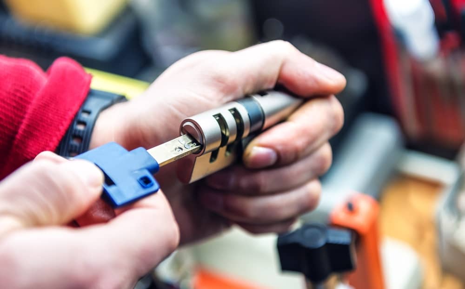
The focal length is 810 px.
Q1. If I'm looking through this camera, how far away is the black plastic knob? Report lengths in inches. Digits only.
A1. 16.3

Q2. If I'm looking through this camera, how far away is the point at x=229, y=196? Report lengths in inches. Digits only.
A2. 18.0

Q3. If I'm looking through this camera, how far away is the lock cylinder? Report lengths in inches. Digits only.
A3. 15.7

Q4. If I'm looking through this camera, how far away is the point at x=27, y=136? Report lengths in inches. Digits only.
A4. 15.7

